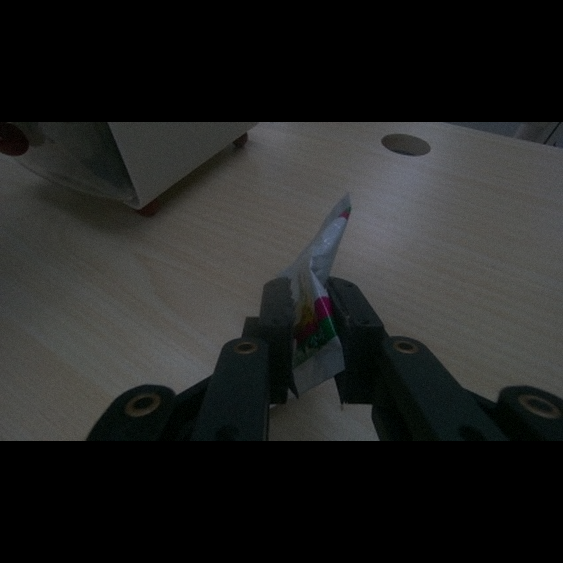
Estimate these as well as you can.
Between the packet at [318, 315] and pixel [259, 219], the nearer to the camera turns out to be the packet at [318, 315].
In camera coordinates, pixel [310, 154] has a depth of 27 cm.
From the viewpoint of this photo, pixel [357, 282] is 18 cm away.
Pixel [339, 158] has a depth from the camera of 27 cm.
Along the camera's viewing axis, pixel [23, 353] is 14 cm out.
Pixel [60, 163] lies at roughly 17 cm from the camera.
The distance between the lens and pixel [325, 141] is 29 cm.
